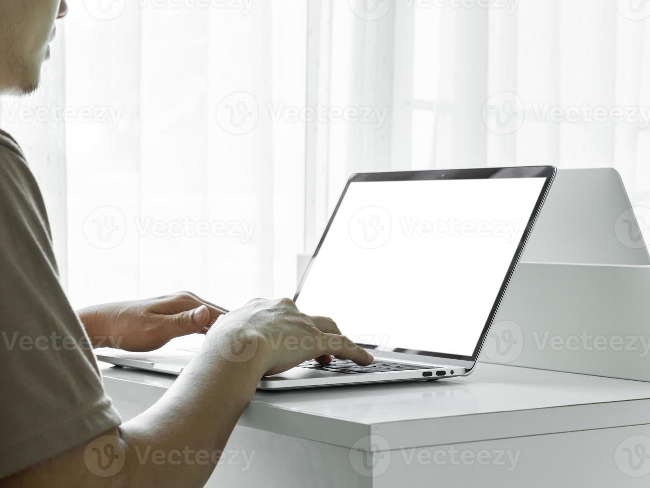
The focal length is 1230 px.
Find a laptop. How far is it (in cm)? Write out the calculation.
Pixel: (406, 274)
Edge pixels: (104, 360), (554, 174)
Apparent size = sqrt((554 - 104)**2 + (360 - 174)**2) = 487 px
Real size ~ 45.9 cm
Depth = focal length * real size / apparent size = 1230 * 45.9 / 487 = 115.9 cm
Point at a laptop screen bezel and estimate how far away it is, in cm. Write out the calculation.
Pixel: (450, 177)
Edge pixels: (300, 306), (554, 172)
Apparent size = sqrt((554 - 300)**2 + (306 - 172)**2) = 287 px
Real size ~ 27.1 cm
Depth = focal length * real size / apparent size = 1230 * 27.1 / 287 = 116.1 cm
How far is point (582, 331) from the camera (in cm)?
113.5
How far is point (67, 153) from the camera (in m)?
1.634
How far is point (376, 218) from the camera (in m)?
1.242
